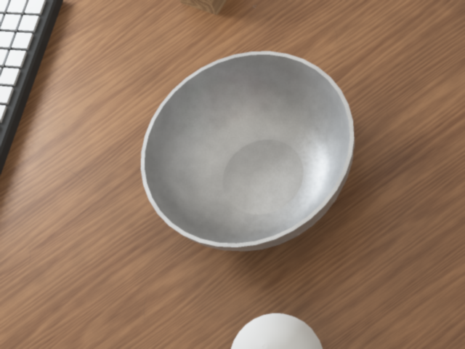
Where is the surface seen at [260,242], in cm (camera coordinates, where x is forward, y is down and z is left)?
(78.1, 4.9, -2.0)

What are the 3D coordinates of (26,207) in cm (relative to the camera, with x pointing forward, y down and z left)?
(92.4, 2.8, 17.6)

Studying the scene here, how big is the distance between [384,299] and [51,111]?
1.155ft

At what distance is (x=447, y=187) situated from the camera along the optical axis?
2.700 ft

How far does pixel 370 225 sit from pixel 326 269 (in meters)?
0.047

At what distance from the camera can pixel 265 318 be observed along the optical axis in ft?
2.475

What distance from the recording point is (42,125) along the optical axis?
959 mm

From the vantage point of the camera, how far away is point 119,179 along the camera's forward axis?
0.910 meters

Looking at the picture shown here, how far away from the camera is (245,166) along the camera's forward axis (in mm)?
877

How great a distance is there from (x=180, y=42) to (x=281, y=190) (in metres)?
0.184

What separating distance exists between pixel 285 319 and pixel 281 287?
0.074 meters

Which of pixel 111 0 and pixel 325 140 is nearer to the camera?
pixel 325 140

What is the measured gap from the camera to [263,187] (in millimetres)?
863

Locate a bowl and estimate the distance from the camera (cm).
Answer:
(248, 151), 88.2 cm

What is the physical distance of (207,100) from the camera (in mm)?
882

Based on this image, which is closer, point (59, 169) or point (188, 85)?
point (188, 85)

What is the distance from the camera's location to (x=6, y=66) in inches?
38.65
